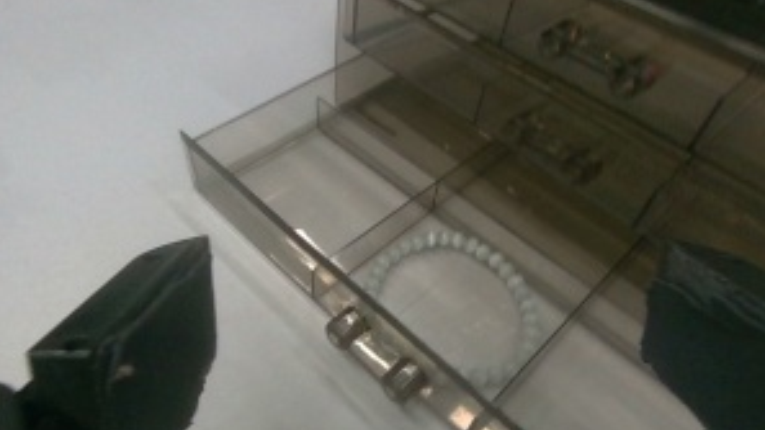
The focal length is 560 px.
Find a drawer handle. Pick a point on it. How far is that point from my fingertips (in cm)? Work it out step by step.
Where the fingertips would meet: pixel (416, 271), depth ~ 11.2 cm
Drawer handle: pixel (565, 39), depth ~ 17.3 cm
Ahead = object depth - fingertip depth = 17.3 - 11.2 = 6.1 cm
Right of the fingertips ~ 5.1 cm
Down from the fingertips ~ -6.8 cm
Total distance = sqrt(ahead**2 + right**2 + down**2) = sqrt(6.1**2 + 5.1**2 + (-6.8)**2) = 10.5 cm
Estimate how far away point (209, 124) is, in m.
0.267
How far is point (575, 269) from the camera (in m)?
0.223
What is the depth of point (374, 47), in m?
0.241
